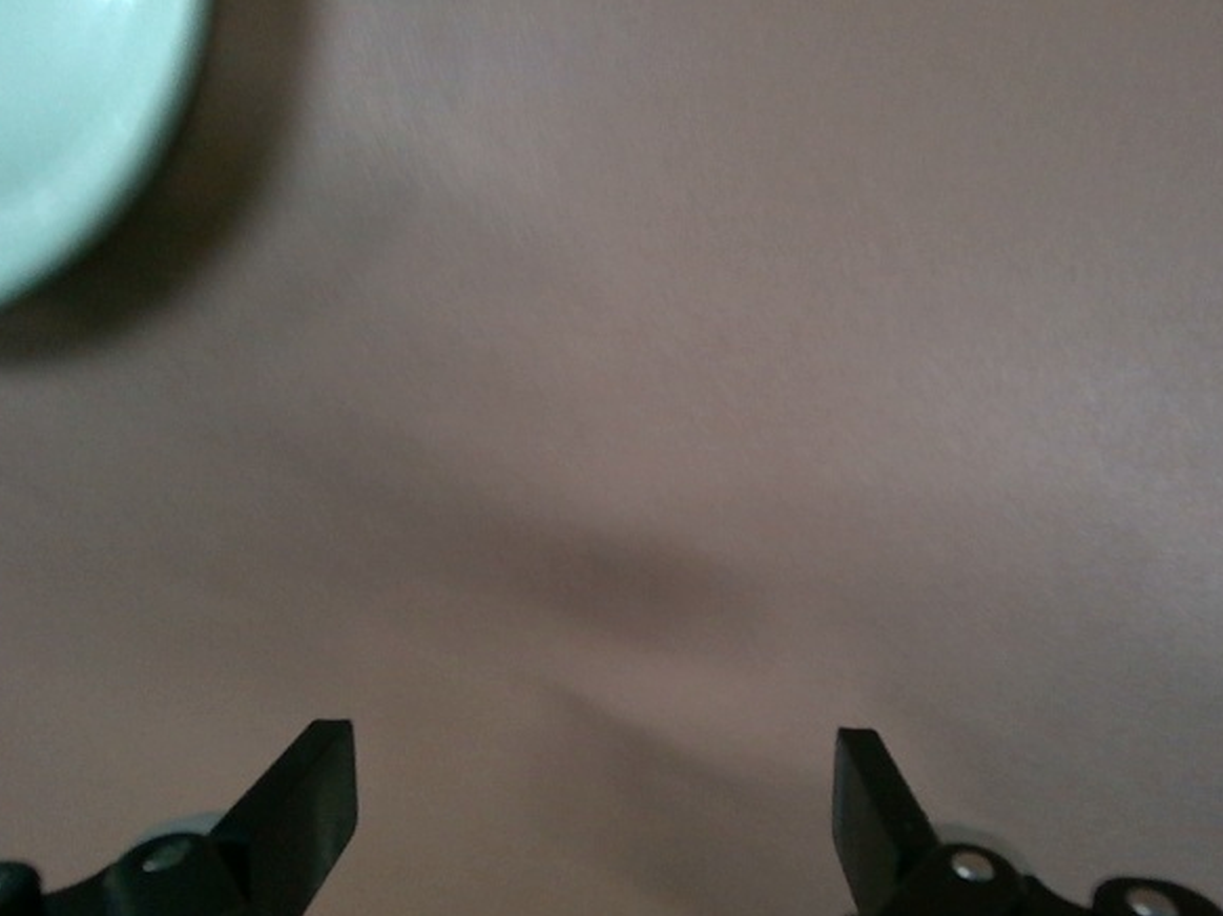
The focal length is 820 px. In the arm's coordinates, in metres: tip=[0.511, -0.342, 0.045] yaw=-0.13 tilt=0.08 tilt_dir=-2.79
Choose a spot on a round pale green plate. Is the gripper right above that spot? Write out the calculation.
Round pale green plate: at (87, 34)
Spot straight below the gripper: (623, 666)
Error right in the image ≈ -0.128 m
Error up in the image ≈ 0.163 m
Image right, in the arm's axes = (cos(yaw), sin(yaw)) = (cos(-0.13), sin(-0.13)) = (0.992, -0.130)
Image up, in the arm's axes = (-sin(yaw), cos(yaw)) = (0.130, 0.992)
Move = error right × image right + error up × image up = -0.128 × (0.992, -0.130) + 0.163 × (0.130, 0.992) = (-0.106, 0.178) m
Target = tip + move = (0.511, -0.342) + (-0.106, 0.178) = (0.405, -0.164) m
Length of the move = √((-0.106)² + 0.178²) = 0.207 m
Lined up (within 0.02 m)? 0.207 ≥ 0.02, so no
